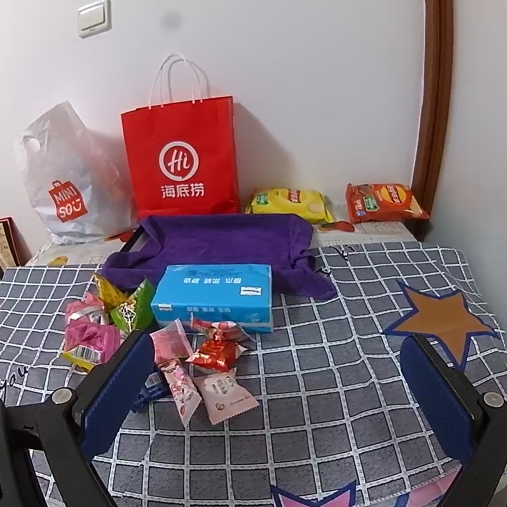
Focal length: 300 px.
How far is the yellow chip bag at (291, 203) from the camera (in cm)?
67.9
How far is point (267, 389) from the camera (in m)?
0.308
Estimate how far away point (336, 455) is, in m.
0.240
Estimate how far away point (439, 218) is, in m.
0.676
